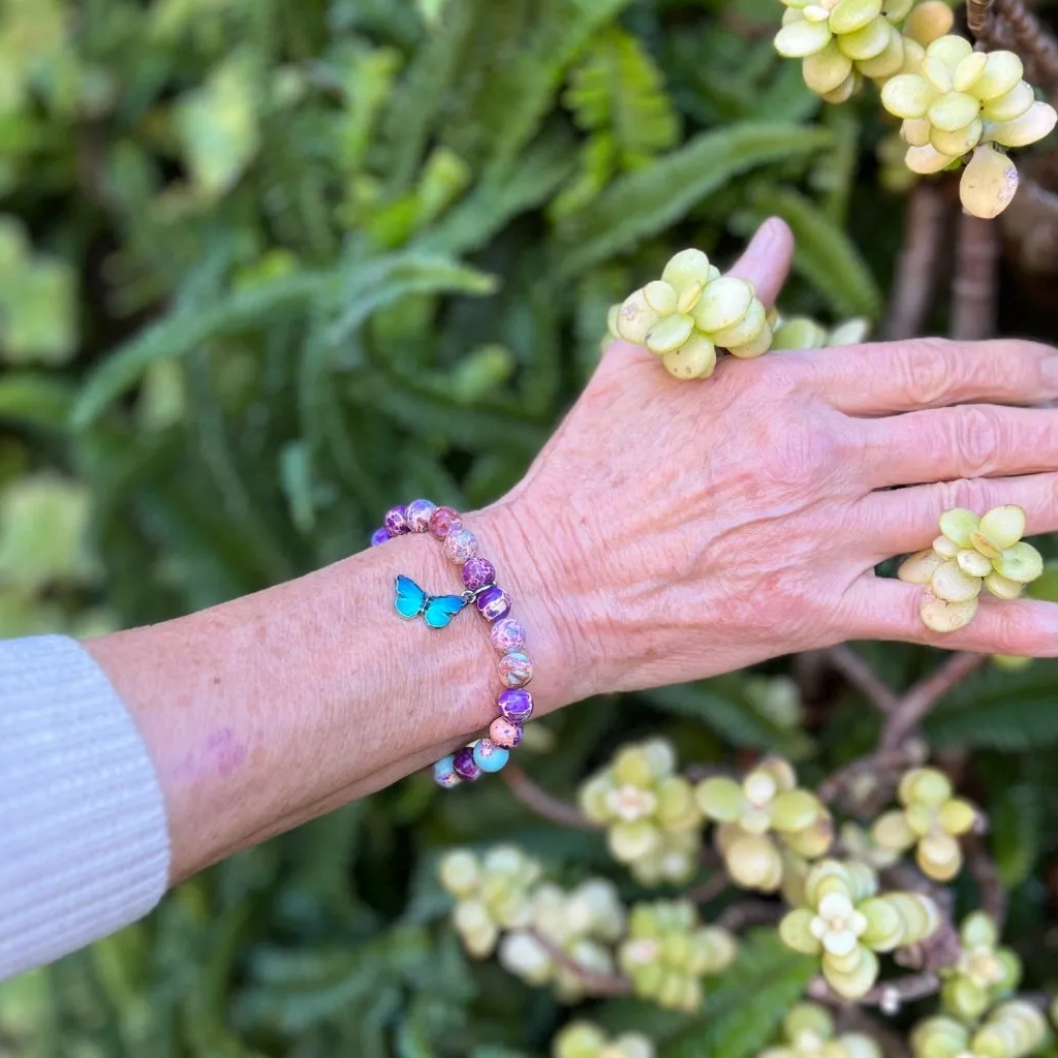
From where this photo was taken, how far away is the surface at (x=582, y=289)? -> Somewhere near 25.0 inches.
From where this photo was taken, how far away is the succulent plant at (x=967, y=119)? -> Somewhere near 17.1 inches.
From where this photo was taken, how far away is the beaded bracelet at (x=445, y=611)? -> Somewhere near 18.8 inches.
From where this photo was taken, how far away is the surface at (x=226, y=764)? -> Somewhere near 17.9 inches.
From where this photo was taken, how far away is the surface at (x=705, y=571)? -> Somewhere near 18.9 inches.
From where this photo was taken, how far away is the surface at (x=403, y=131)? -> Somewhere near 26.0 inches.
